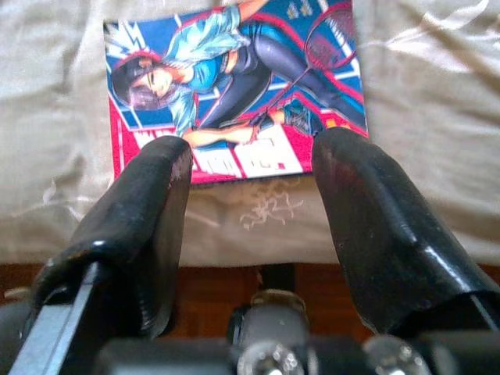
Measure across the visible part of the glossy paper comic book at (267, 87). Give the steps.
Actual size: about 21.0 cm
Edge pixels: (109, 103), (359, 78)
Size in pixels = sqrt((359 - 109)^2 + (103 - 78)^2) = 251 px
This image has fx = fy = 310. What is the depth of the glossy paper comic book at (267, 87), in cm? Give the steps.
Distance from the camera = focal length * actual size / size in pixels = 310 * 21.0 / 251 = 25.9 cm
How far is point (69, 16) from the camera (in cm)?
29.2
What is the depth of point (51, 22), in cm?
29.3
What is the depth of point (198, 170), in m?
0.26
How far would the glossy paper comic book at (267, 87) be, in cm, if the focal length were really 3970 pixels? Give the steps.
Distance from the camera = focal length * actual size / size in pixels = 3970 * 21.0 / 251 = 332.2 cm
